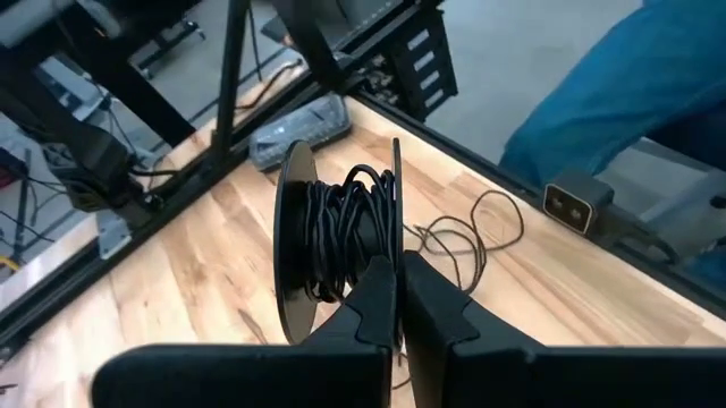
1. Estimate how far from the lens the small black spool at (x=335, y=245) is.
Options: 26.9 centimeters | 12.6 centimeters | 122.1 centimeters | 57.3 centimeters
12.6 centimeters
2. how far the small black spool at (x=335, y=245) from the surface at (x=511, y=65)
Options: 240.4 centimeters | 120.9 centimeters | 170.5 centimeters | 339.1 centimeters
170.5 centimeters
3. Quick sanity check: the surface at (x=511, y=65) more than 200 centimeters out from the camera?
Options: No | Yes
No
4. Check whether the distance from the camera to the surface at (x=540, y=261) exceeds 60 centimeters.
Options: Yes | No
No
